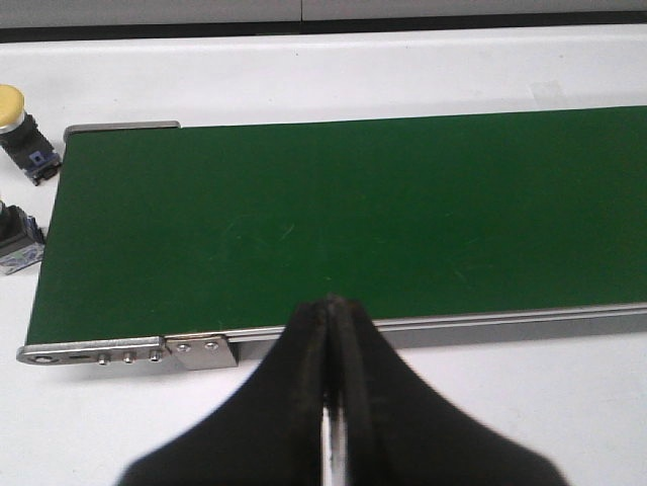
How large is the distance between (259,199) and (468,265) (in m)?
0.139

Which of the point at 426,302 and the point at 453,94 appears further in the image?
the point at 453,94

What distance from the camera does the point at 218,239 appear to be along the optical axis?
1.021ft

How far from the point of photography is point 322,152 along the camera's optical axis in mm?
345

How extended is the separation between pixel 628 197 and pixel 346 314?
304 millimetres

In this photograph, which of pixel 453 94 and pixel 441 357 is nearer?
pixel 441 357

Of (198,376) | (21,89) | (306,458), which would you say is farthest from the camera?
(21,89)

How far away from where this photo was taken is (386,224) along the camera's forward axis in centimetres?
31.9

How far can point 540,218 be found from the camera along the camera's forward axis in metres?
0.324

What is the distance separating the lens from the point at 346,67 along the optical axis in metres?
0.477

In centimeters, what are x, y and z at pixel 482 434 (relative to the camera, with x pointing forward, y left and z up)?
(6.5, -2.1, -2.8)

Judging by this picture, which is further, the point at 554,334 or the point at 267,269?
the point at 554,334

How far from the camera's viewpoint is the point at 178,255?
0.305 m

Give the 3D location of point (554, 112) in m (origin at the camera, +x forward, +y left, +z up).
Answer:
(0.367, -0.169, 0.079)

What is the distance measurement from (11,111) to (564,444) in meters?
0.433

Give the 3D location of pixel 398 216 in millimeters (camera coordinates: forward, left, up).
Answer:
(322, -48, 3)

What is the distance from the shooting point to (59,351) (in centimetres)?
27.2

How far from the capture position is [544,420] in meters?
0.330

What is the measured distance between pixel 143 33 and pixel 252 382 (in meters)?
0.491

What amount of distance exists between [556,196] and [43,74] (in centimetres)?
44.7

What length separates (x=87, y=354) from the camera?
280 millimetres

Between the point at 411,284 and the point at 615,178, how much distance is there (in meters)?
0.165

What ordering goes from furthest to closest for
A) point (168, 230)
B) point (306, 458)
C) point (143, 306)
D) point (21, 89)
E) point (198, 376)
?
point (21, 89)
point (198, 376)
point (168, 230)
point (143, 306)
point (306, 458)
